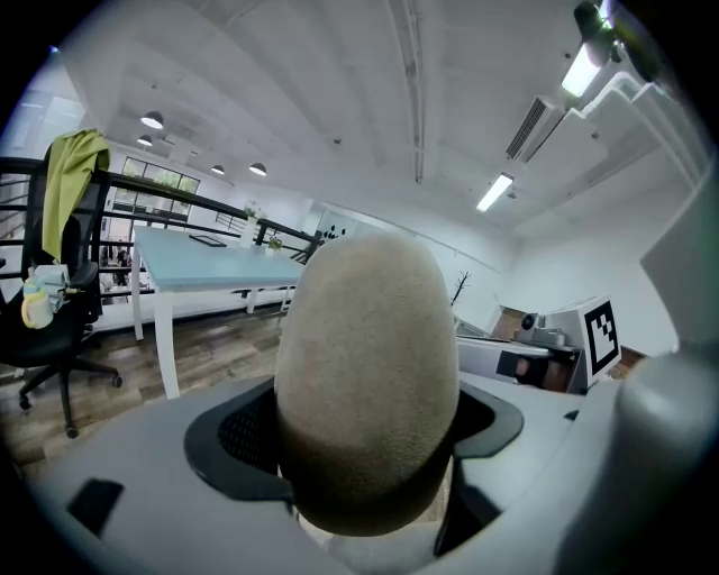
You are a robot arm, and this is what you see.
Camera-to-point at x=279, y=203 range?
Its depth is about 4.76 m.
Which object, the table @ x=214, y=263 or the point at x=478, y=308, has more distance to the camera?
It would be the point at x=478, y=308.
How far is the point at x=321, y=216 from me, looking through this camera?
It's about 5.65 m away.
Taking depth into account, what's the distance between the table @ x=214, y=263 and the point at x=243, y=166?
Around 6.50 m, point to point.
For the log: distance between the point at x=504, y=220 and the point at x=478, y=228?
Roughly 0.66 m.
What distance is the point at x=226, y=310 from the camera at?
Roughly 1.44 m.
Which one is more distant from the lens: the point at x=504, y=220 or the point at x=243, y=166?
The point at x=243, y=166 is more distant.
